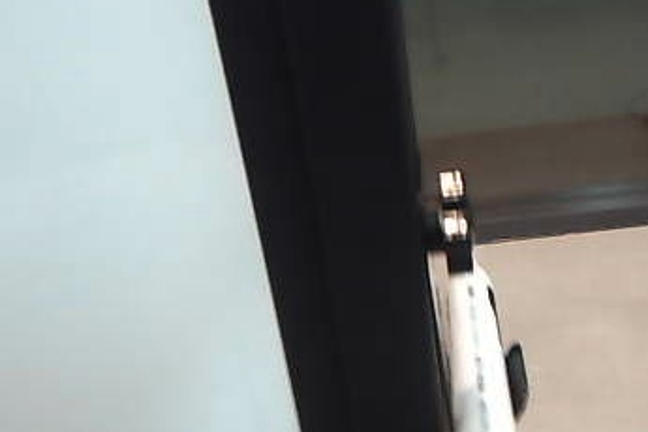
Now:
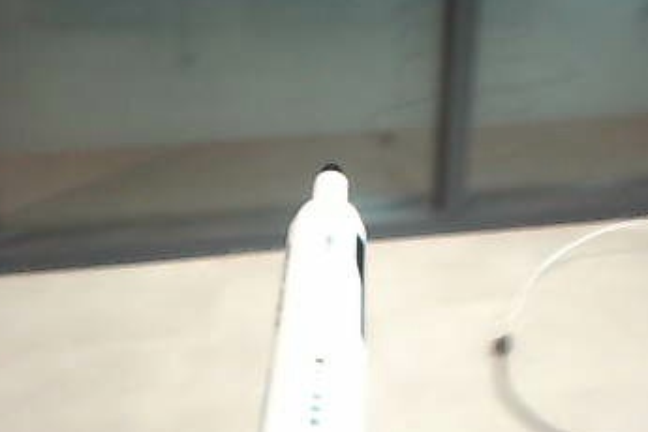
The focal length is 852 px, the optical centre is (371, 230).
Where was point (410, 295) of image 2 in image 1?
out of view
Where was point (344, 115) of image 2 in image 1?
[605, 104]
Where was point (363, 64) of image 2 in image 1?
[623, 51]
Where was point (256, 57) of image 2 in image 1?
[514, 56]
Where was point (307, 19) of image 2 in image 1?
[563, 13]
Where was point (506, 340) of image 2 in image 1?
out of view
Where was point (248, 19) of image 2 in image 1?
[505, 20]
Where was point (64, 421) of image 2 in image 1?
hidden
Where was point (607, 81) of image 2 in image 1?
out of view
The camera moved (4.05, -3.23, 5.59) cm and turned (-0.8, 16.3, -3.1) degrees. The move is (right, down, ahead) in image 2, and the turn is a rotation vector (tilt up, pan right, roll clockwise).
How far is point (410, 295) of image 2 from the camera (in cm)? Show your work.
Same point in image 1: out of view, so can't triangulate
Depth ≈ 182.3 cm
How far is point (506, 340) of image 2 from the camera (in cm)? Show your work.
Same point in image 1: out of view, so can't triangulate
Depth ≈ 172.1 cm
